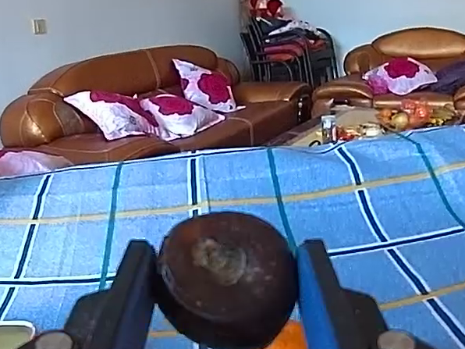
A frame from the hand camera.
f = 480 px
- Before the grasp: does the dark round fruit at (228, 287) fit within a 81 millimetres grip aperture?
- yes
